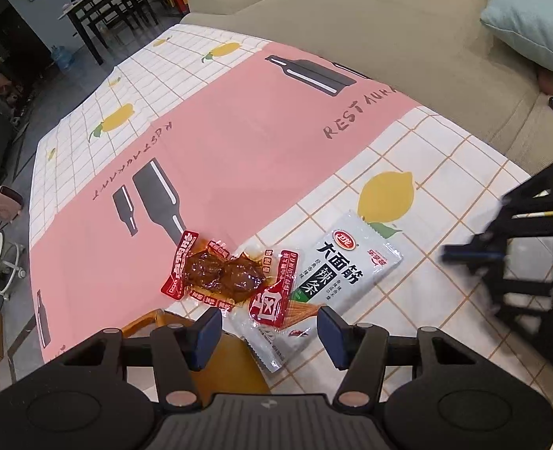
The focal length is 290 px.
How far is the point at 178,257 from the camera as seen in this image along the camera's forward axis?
0.877ft

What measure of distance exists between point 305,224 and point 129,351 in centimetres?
18.9

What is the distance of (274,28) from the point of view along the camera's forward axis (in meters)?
0.478

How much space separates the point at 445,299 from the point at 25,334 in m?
1.371

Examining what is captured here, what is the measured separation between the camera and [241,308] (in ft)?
0.744

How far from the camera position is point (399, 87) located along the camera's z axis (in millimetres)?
316

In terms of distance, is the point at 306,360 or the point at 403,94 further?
the point at 403,94

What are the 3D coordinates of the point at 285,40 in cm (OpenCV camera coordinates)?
(1.6, -32.0, 43.9)

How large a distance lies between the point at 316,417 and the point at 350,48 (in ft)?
1.518

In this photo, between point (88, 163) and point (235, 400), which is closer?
point (235, 400)

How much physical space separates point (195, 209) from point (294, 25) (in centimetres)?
41.5

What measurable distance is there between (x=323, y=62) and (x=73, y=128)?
56.4 centimetres

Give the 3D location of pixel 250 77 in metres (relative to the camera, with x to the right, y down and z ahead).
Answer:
(-0.036, -0.213, 0.388)

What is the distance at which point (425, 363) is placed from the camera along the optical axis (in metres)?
0.068

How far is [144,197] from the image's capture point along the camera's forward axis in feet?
1.086

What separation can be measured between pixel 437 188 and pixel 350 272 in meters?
0.114

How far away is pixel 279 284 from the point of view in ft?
0.729

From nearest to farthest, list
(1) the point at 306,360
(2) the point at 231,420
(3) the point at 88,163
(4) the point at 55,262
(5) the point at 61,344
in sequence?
(2) the point at 231,420, (1) the point at 306,360, (5) the point at 61,344, (4) the point at 55,262, (3) the point at 88,163

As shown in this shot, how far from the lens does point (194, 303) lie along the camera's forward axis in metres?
0.246

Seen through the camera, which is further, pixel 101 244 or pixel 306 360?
pixel 101 244

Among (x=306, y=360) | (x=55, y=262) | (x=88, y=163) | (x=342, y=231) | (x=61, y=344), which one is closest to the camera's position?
(x=306, y=360)

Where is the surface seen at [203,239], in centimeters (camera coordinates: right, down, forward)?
(-6.9, 1.4, 27.5)

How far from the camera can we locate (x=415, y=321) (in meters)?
0.189
